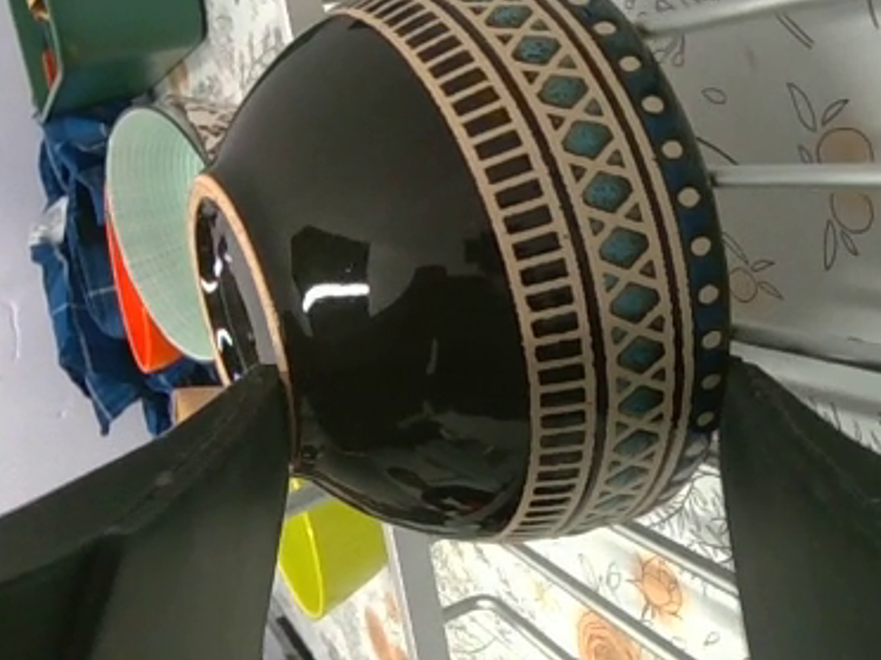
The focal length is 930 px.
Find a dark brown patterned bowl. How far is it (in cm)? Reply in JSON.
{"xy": [474, 275], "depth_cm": 12.0}
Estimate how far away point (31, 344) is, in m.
0.900
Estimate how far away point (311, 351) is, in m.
0.128
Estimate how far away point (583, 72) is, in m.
0.125
